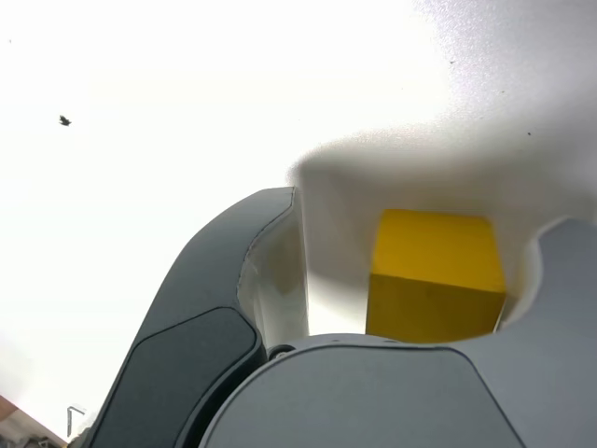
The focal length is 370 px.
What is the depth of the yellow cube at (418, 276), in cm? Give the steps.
Physical span ≈ 4.0 cm
Edges: (370, 273), (505, 284)
Apparent span = √((505 - 370)² + (284 - 273)²) = 135 px
Distance from the camera = focal length · physical span / apparent span = 370 · 4.0 / 135 = 11.0 cm
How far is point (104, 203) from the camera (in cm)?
19.7
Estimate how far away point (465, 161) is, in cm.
12.8
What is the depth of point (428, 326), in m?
0.116
